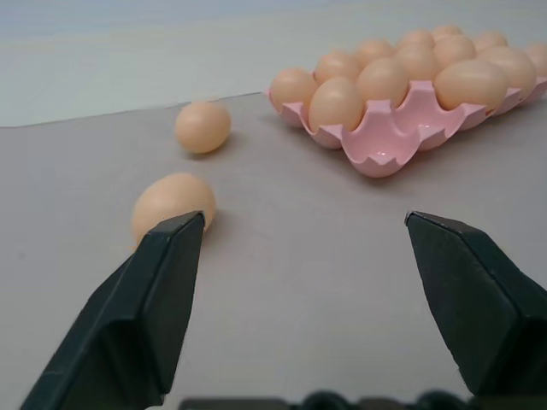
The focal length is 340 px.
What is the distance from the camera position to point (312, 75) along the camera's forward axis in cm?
29.8

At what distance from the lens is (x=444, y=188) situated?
0.728ft

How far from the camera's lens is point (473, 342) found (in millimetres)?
70

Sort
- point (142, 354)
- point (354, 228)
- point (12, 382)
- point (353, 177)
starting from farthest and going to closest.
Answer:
point (353, 177) → point (354, 228) → point (12, 382) → point (142, 354)

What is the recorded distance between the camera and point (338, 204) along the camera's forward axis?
0.215m

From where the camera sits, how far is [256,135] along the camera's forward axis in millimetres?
286

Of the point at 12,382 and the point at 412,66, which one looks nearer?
the point at 12,382

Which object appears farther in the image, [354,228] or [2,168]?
[2,168]

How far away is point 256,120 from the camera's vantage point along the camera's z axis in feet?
1.000

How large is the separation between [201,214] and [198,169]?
0.524 feet

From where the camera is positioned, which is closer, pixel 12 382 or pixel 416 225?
pixel 416 225

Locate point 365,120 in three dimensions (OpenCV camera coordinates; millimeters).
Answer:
(65, -61, 238)

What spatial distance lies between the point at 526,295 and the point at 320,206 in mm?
155

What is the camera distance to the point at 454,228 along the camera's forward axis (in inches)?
3.19

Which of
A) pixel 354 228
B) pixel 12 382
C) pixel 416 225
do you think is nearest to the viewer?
pixel 416 225

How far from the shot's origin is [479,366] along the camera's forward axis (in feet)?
0.226

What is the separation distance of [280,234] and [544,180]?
7.18 inches

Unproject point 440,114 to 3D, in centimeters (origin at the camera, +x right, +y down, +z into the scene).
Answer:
(12.4, -6.9, 24.9)

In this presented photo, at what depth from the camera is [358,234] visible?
0.194 m

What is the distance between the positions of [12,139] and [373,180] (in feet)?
1.028

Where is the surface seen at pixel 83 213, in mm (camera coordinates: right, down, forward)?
(-125, 5, 220)

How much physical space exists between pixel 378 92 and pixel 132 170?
0.194 meters

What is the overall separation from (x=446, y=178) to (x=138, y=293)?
22.4cm
